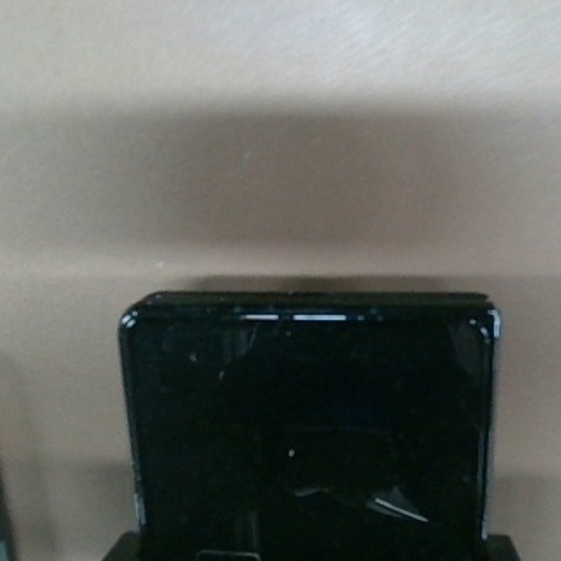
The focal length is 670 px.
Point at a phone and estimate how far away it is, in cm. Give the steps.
Location: (310, 427)
Edge pixels: (138, 509), (486, 509)
Size in pixels = 486 − 138 = 348 px
Actual size ≈ 7.0 cm
Distance from the camera = focal length × actual size ÷ size in pixels = 670 × 7.0 ÷ 348 = 13.5 cm
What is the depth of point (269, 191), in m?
0.145
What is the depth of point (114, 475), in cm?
16.6
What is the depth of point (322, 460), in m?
0.129
